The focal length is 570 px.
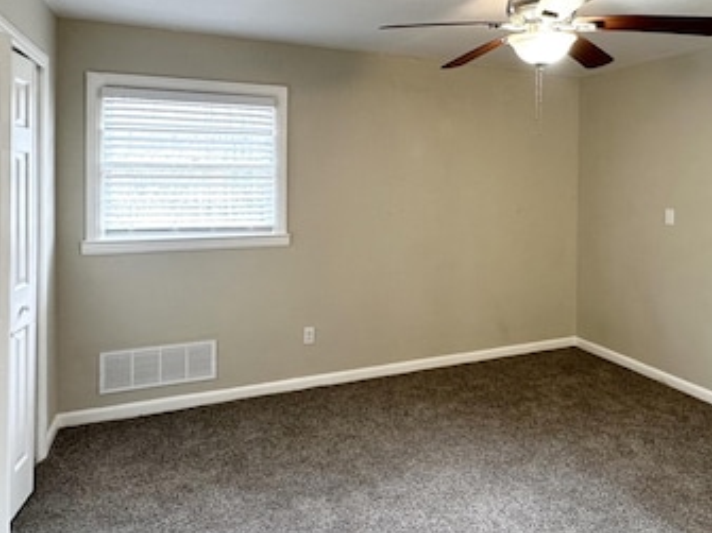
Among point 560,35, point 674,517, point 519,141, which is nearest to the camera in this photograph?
point 560,35

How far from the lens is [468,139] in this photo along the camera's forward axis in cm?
446

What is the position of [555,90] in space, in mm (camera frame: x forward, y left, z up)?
(4623, -1760, 1550)

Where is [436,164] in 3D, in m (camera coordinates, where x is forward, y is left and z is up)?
(4.41, -0.67, 0.83)

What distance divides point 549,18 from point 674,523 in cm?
228

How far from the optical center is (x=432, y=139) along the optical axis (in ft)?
14.3

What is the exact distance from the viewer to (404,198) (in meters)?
4.38

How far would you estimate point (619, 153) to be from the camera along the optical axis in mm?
4312

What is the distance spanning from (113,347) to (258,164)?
1.44m

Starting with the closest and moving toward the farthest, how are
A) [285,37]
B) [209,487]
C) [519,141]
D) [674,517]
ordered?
1. [674,517]
2. [209,487]
3. [285,37]
4. [519,141]

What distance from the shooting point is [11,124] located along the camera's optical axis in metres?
2.33

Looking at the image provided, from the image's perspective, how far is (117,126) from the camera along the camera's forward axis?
146 inches

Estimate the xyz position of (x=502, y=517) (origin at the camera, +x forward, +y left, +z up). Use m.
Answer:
(2.71, -0.69, -1.11)

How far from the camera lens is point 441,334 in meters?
4.67

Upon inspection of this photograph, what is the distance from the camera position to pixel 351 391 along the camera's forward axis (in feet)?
13.9

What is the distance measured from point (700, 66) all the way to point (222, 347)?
380 cm

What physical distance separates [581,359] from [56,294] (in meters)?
3.82

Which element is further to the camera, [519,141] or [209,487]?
[519,141]

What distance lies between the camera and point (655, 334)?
13.7 ft

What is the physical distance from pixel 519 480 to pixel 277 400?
5.85 feet

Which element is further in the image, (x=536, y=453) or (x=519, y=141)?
(x=519, y=141)

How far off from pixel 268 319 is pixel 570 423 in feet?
6.95

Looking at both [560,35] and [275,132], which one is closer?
[560,35]
